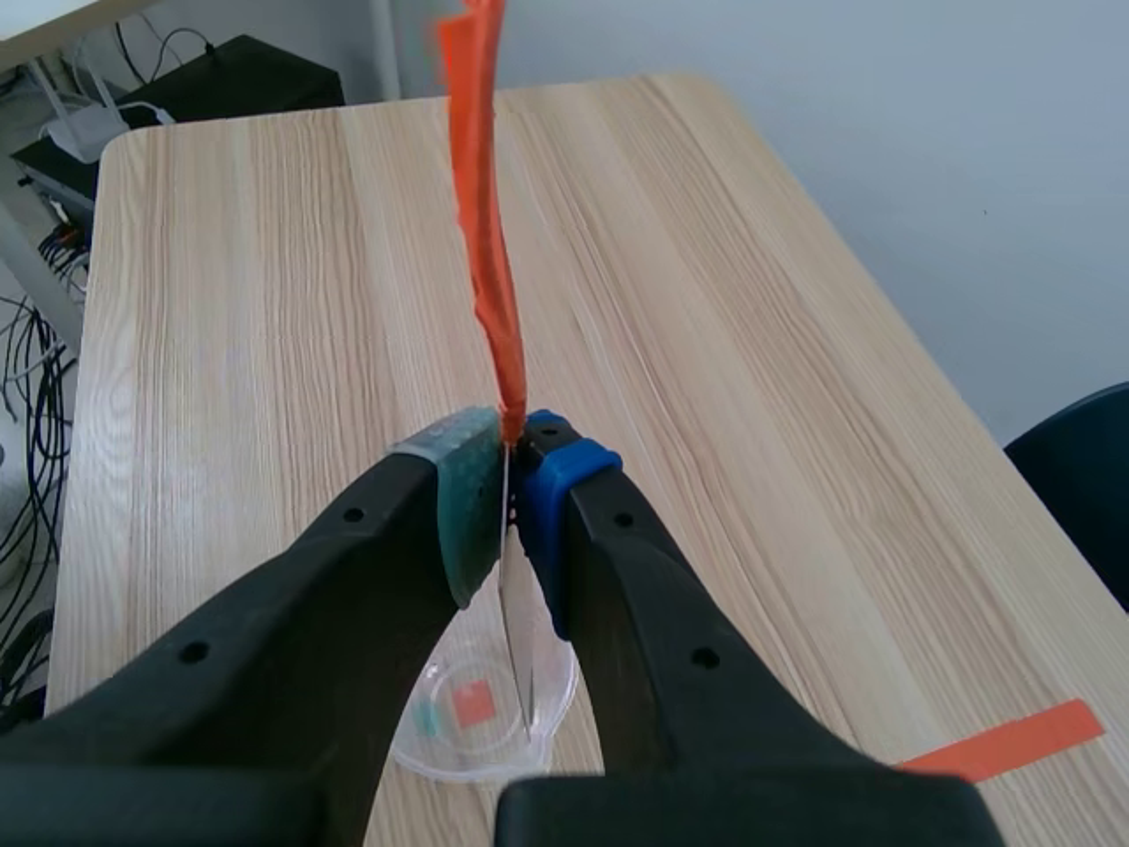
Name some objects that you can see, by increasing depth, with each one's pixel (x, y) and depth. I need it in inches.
clear plastic cup: [461, 720], 14.0 in
black chair: [1076, 461], 19.5 in
black box: [244, 76], 44.3 in

